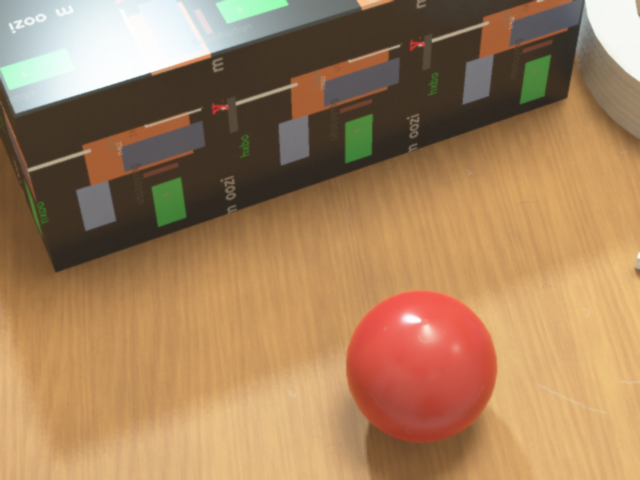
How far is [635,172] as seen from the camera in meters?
0.464

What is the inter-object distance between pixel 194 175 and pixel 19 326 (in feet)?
0.235

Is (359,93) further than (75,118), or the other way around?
(359,93)

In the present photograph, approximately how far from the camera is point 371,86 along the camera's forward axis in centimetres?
43.7

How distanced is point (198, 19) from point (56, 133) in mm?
54

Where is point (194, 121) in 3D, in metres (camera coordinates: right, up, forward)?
(-0.038, 0.036, 0.415)

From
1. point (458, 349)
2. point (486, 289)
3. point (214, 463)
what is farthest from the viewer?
point (486, 289)

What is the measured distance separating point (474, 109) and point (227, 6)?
10.1cm

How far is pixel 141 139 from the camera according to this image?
0.411 meters

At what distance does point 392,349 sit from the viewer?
0.372 meters

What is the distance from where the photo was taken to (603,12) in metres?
0.478

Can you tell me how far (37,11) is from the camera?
410 millimetres

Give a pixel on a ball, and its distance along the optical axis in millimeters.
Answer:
(421,366), 369 millimeters

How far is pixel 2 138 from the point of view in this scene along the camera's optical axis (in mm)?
468

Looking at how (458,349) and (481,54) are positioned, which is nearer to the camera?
(458,349)

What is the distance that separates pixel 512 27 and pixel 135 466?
0.599 ft

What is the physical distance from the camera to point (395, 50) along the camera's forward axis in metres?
0.429

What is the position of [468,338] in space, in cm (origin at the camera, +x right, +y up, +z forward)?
(4.0, -2.7, 37.5)
